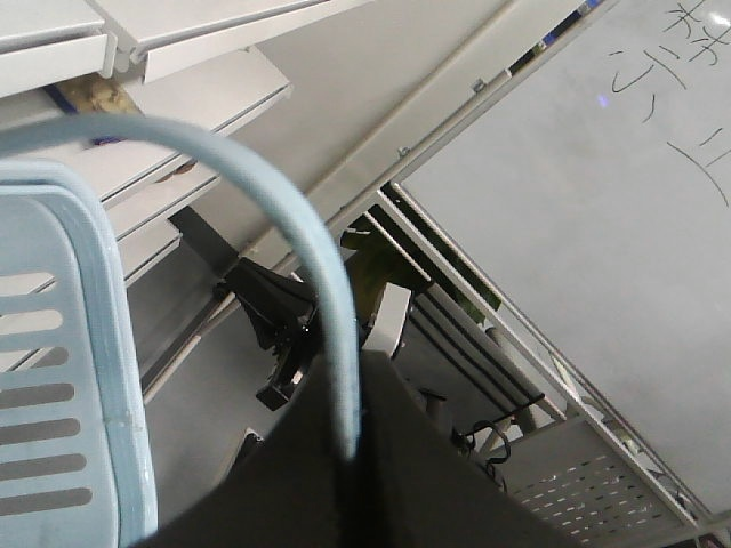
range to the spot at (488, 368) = 52.5in.
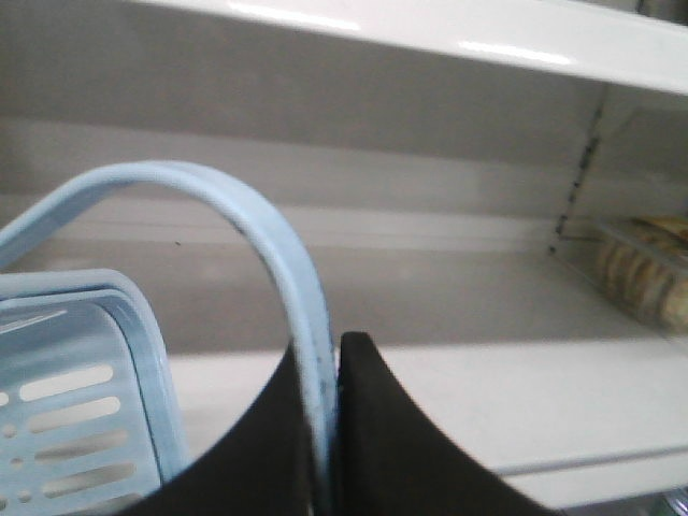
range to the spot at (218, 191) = 4.0in.
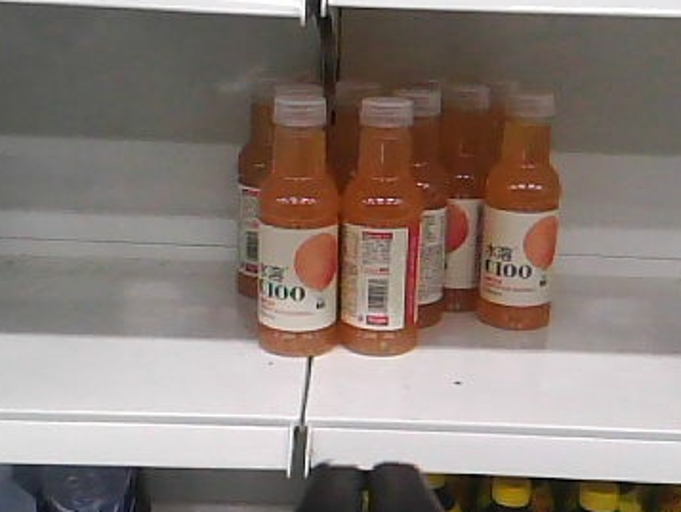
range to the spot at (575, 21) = 34.5in.
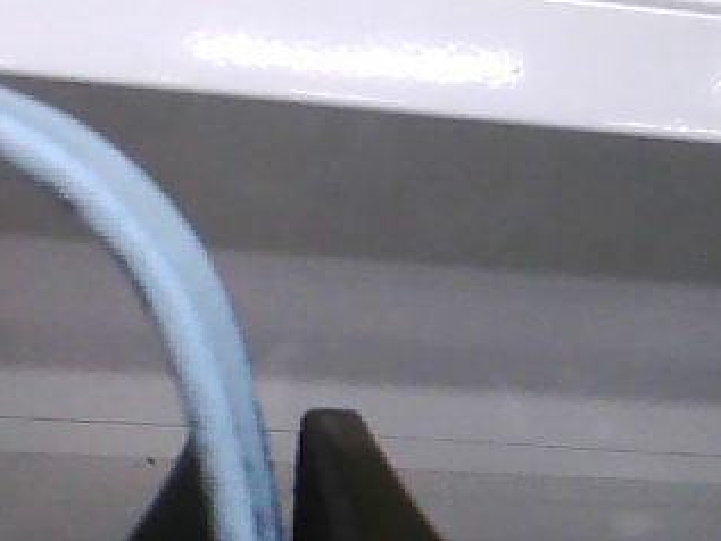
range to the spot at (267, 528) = 3.7in.
